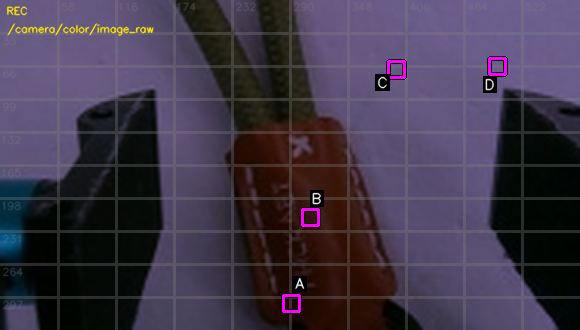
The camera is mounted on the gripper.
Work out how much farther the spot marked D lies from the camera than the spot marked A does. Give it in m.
0.020 metres
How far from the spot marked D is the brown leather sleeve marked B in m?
0.050 metres
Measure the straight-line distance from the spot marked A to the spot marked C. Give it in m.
0.051 metres
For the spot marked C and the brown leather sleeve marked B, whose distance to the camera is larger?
The spot marked C
